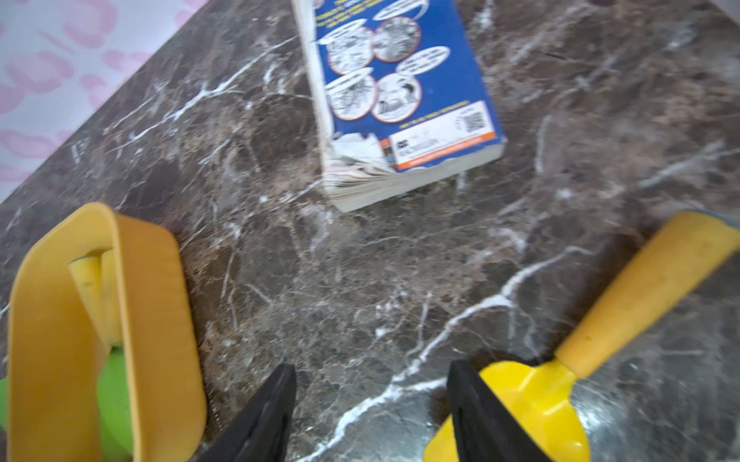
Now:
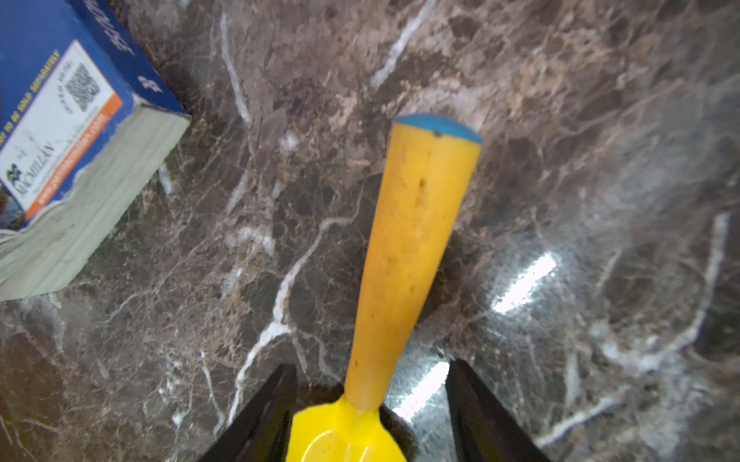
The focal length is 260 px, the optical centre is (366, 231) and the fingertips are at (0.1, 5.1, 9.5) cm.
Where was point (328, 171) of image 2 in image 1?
[586, 219]
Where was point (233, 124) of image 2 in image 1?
[528, 169]
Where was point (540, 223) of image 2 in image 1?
out of view
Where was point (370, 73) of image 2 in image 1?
[639, 178]
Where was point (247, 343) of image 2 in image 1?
[470, 301]
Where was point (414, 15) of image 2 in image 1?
[681, 161]
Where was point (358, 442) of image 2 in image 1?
[542, 405]
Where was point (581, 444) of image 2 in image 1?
out of view
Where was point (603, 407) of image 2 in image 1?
out of view
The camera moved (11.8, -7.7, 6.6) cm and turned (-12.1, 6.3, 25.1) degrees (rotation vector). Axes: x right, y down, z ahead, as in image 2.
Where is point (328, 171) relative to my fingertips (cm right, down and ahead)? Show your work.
Match in image 1: (586, 219)
Lens distortion: small
Without the rotation = (586, 219) rotated by (12.1, -6.3, -25.1) degrees = (518, 81)
Disparity in x = 518 - 328 = 190 px
Pixels from centre = 518 - 366 = 152 px
Depth = (focal length * move right - pixels from centre * move ahead) / disparity = (260 * 11.8 - 152 * 6.6) / 190 = (3068 - 1003.2) / 190 = 2064.8 / 190 = 10.9 cm
Right of the camera = (x - centre x) * depth / focal length = (328 - 366) * 10.9 / 260 = -1.6 cm
Down from the camera = (y - centre y) * depth / focal length = (171 - 231) * 10.9 / 260 = -2.5 cm
From the fingertips = (right, down, depth) - fingertips = (-1.6, -2.5, 10.9) - (0.1, 5.1, 9.5) = (-1.7, -7.6, 1.4) cm
Between the fingers? no
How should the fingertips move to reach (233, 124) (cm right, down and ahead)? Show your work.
Match in image 1: (528, 169)
Lens distortion: small
Without the rotation = (528, 169) rotated by (12.1, -6.3, -25.1) degrees = (451, 52)
Disparity in x = 451 - 233 = 218 px
Pixels from centre = 451 - 366 = 85 px
Depth = (focal length * move right - pixels from centre * move ahead) / disparity = (260 * 11.8 - 85 * 6.6) / 218 = (3068 - 561) / 218 = 2507 / 218 = 11.5 cm
Right of the camera ≈ -5.9 cm
Down from the camera ≈ -4.4 cm
From the fingertips = (right, down, depth) - fingertips = (-5.9, -4.4, 11.5) - (0.1, 5.1, 9.5) = (-6.0, -9.5, 2.0) cm
Between the fingers? no
